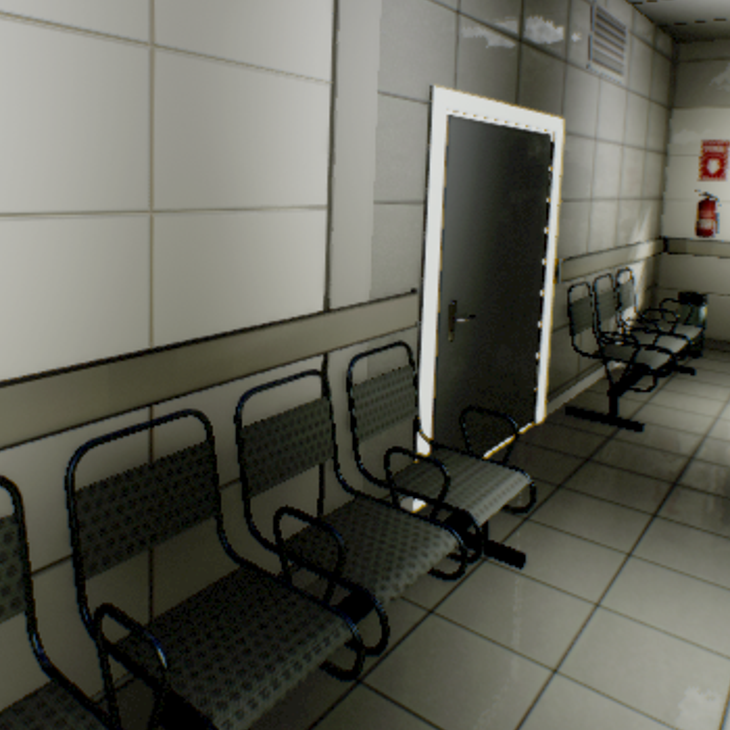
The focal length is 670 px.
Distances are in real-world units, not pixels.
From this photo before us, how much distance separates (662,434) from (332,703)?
347 cm

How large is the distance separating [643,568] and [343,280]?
1.93 metres

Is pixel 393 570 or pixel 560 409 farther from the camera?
pixel 560 409

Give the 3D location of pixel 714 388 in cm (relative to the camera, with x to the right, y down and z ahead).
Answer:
(302, 14, 620)

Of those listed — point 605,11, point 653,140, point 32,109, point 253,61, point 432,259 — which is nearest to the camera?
point 32,109

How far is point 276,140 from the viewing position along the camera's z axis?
234 centimetres

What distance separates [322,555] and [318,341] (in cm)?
80

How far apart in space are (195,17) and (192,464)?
4.73 ft

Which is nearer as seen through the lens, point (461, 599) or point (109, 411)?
point (109, 411)

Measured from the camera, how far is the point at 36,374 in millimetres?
1734

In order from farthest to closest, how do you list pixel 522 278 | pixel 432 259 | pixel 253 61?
pixel 522 278 → pixel 432 259 → pixel 253 61

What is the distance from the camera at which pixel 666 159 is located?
7397 mm

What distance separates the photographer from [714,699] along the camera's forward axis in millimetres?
2600

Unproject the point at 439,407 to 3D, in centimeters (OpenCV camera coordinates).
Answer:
(39, 20, 379)

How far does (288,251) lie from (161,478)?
0.95 metres

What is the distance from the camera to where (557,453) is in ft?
15.1

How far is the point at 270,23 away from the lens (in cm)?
219

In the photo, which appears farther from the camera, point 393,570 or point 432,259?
point 432,259

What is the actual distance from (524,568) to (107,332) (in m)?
2.23

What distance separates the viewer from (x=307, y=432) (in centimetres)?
271

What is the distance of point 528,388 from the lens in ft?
16.1

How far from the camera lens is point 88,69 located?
168 cm

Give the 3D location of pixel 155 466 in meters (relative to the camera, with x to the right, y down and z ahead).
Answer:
(-0.66, 0.30, 2.11)
